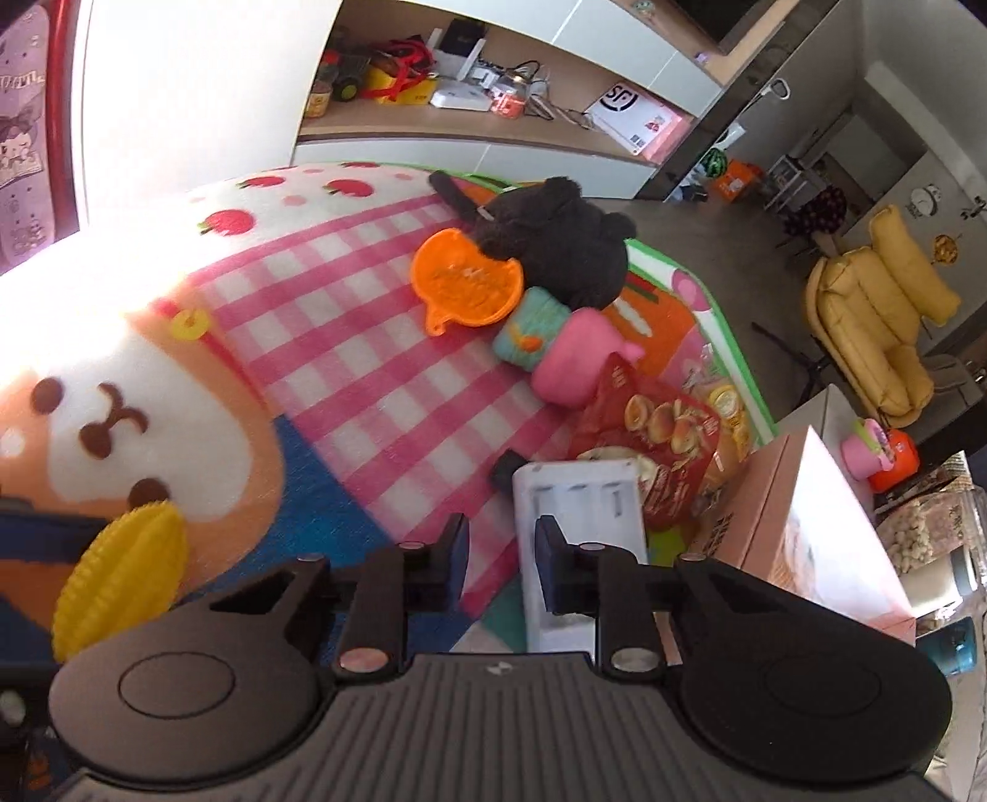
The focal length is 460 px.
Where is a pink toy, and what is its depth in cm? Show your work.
Pixel: (563, 380)
Endpoints: (549, 402), (614, 327)
Size in pixels = sqrt((614 - 549)**2 + (402 - 327)**2) = 99 px
Physical size ~ 4.8 cm
Depth = focal length * physical size / size in pixels = 460 * 4.8 / 99 = 22.3 cm
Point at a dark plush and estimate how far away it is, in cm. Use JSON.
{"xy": [570, 248], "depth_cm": 22.3}
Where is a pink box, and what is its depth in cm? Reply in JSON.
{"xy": [762, 535], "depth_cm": 17.4}
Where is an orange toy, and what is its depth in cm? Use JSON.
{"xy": [467, 288], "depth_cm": 21.5}
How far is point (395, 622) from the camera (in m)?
0.07
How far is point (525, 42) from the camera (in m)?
1.14
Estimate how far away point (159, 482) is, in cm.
12.8
